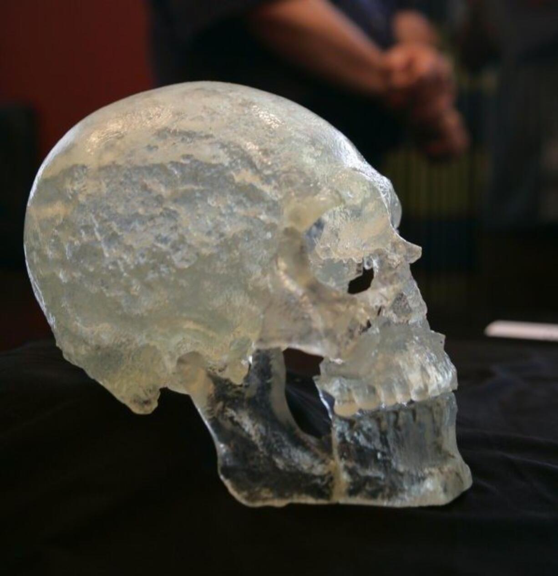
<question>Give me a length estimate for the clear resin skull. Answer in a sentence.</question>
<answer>In real life, the clear resin skull is about 23.0 cm long.</answer>
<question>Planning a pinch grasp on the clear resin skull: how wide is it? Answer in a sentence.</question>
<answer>The clear resin skull is approximately 14.7 cm in width.</answer>
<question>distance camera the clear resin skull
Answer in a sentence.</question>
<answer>Along the camera's viewing axis, the clear resin skull is 55.5 cm out.</answer>
